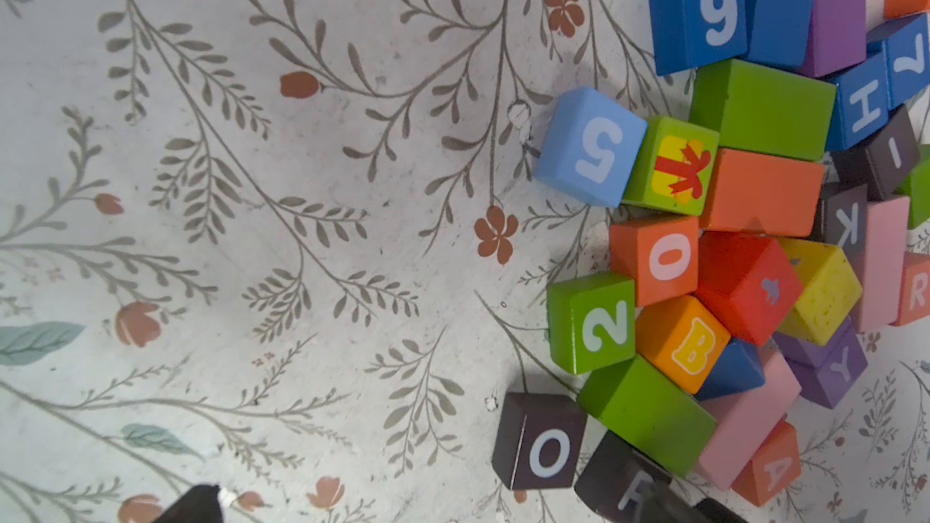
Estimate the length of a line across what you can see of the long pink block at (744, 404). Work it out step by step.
Actual size ≈ 6.2 cm
Opposite edges: (696, 470), (782, 355)
Size in pixels = √((782 − 696)² + (470 − 355)²) = 144 px
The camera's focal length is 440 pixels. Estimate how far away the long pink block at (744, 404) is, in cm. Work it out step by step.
Distance = focal length × actual size ÷ size in pixels = 440 × 6.2 ÷ 144 = 18.9 cm
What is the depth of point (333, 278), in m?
0.141
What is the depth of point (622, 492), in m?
0.178
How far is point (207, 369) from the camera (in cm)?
13.3
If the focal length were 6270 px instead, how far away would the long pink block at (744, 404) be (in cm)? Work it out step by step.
Distance = focal length × actual size ÷ size in pixels = 6270 × 6.2 ÷ 144 = 270.0 cm
